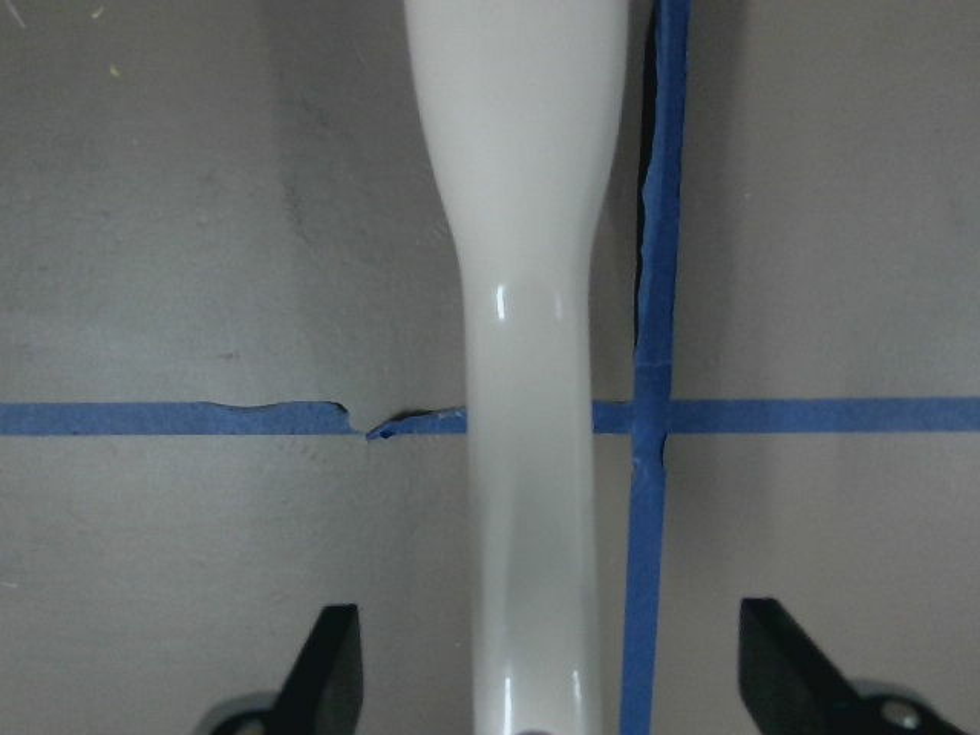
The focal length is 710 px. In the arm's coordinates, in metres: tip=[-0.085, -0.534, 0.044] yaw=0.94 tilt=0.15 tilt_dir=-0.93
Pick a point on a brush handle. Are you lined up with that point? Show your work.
Brush handle: at (518, 77)
Going straight down, the gripper lands at: (542, 526)
Error right in the picture ≈ -0.004 m
Error up in the picture ≈ 0.114 m
Picture right, in the arm's axes = (cos(yaw), sin(yaw)) = (cos(0.94), sin(0.94)) = (0.590, 0.808)
Picture up, in the arm's axes = (-sin(yaw), cos(yaw)) = (-0.808, 0.590)
Move = error right × picture right + error up × picture up = -0.004 × (0.590, 0.808) + 0.114 × (-0.808, 0.590) = (-0.094, 0.064) m
Target = tip + move = (-0.085, -0.534) + (-0.094, 0.064) = (-0.179, -0.470) m
Length of the move = √((-0.094)² + 0.064²) = 0.114 m
Lined up (within 0.02 m)? 0.114 ≥ 0.02, so no
